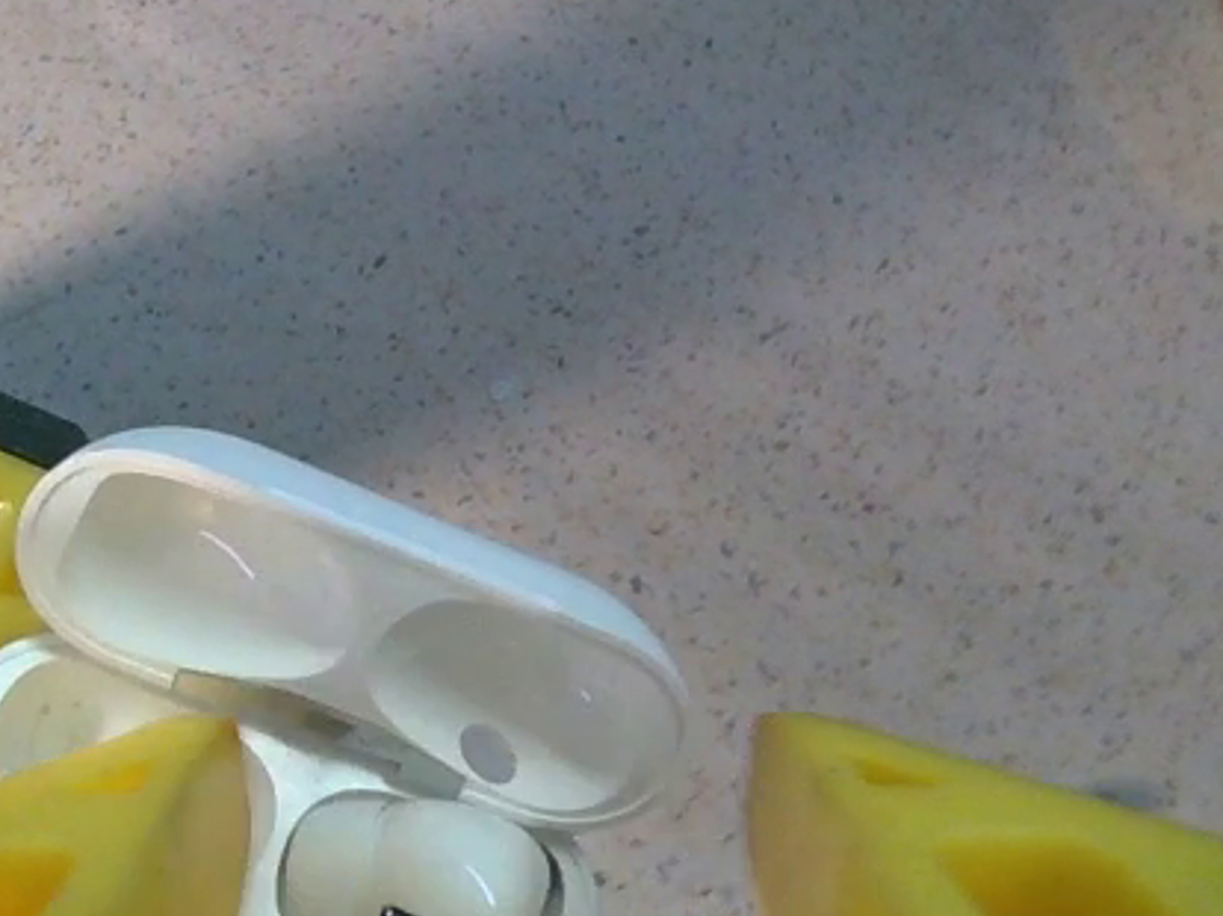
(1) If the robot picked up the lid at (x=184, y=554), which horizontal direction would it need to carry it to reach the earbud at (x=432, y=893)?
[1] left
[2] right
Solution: 2
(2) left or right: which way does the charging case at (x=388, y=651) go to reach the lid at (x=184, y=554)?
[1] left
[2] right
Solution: 1
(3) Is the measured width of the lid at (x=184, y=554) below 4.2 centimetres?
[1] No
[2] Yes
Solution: 2
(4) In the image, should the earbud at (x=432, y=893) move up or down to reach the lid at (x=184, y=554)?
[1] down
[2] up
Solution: 2
